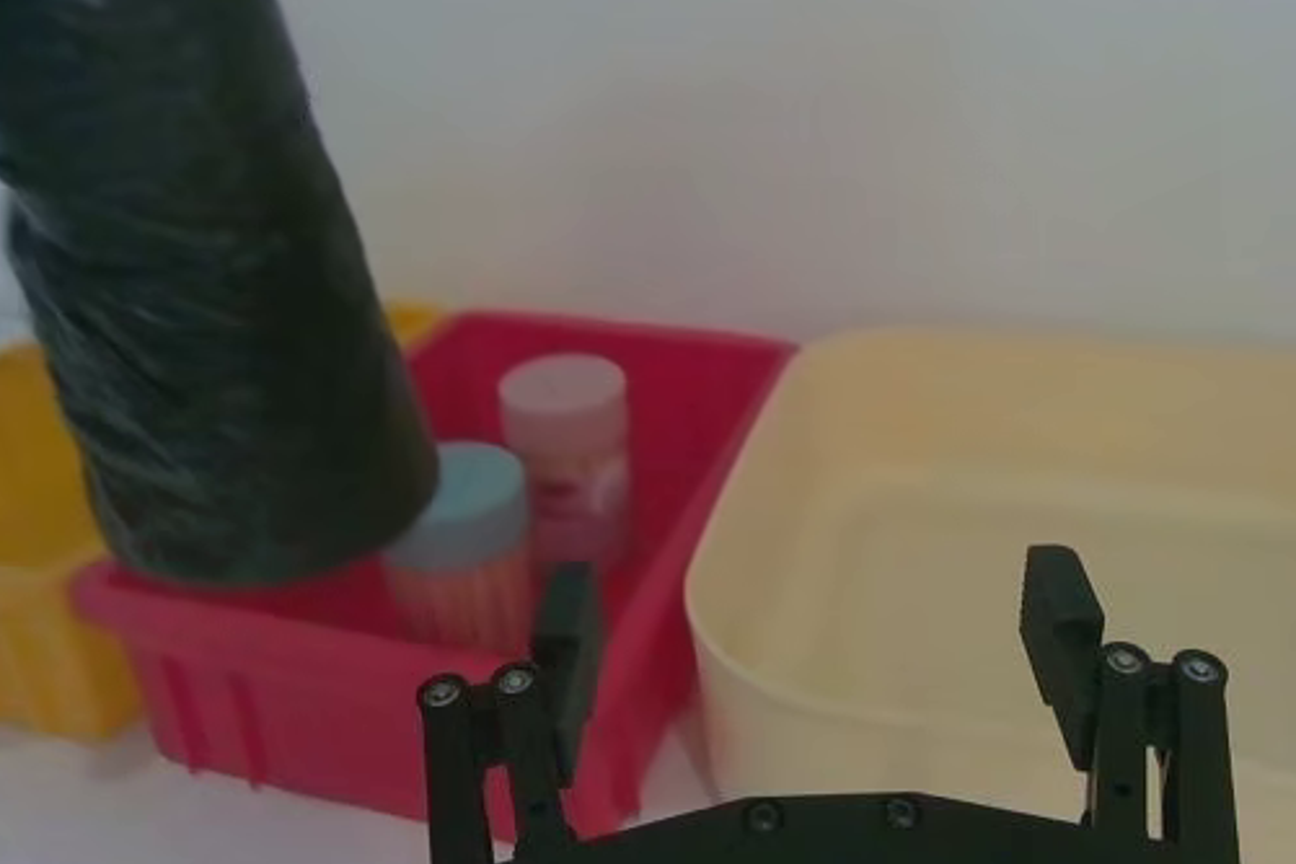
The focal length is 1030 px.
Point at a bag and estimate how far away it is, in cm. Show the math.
Position in the image: (197, 228)
Opposite edges: (8, 194), (305, 94)
Size in the image = √((305 − 8)² + (194 − 94)²) = 313 px
Physical size ≈ 4.5 cm
Distance from the camera = focal length × physical size ÷ size in the image = 1030 × 4.5 ÷ 313 = 14.8 cm
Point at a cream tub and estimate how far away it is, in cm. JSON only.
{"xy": [1152, 513], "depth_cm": 46.1}
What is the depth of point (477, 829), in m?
0.125
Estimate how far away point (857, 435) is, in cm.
48.3
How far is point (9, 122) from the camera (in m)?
0.143
